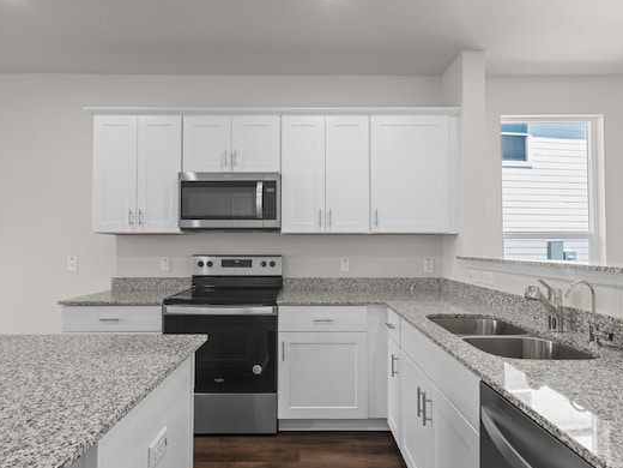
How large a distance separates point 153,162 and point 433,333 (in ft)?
7.30

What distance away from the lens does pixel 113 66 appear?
3.03 metres

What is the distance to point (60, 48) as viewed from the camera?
9.06ft

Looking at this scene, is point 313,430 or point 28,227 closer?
point 313,430

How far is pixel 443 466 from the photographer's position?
1439 mm

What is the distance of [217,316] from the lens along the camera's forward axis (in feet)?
8.09

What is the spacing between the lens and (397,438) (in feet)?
7.29

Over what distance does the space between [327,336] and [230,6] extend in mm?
2060

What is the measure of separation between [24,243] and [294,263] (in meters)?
2.14

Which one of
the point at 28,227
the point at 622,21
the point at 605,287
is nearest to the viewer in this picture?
the point at 605,287

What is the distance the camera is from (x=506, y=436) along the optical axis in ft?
3.16

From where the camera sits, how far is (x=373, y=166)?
9.31 feet

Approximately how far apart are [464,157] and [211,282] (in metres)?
2.09

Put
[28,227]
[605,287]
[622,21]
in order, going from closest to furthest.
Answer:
[605,287], [622,21], [28,227]

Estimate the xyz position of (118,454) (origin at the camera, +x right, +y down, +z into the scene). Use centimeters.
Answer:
(-41, 47, 82)

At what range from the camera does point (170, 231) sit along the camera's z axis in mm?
2810

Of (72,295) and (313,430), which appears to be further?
(72,295)

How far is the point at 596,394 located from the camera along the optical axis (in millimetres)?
909

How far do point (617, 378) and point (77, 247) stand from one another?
3392 mm

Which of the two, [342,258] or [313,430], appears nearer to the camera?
[313,430]

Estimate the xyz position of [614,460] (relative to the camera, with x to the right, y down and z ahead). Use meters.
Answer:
(0.48, 0.36, 0.62)

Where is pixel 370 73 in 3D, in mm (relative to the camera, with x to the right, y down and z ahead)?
(474, -1278, 3163)

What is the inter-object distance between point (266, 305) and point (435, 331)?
120cm
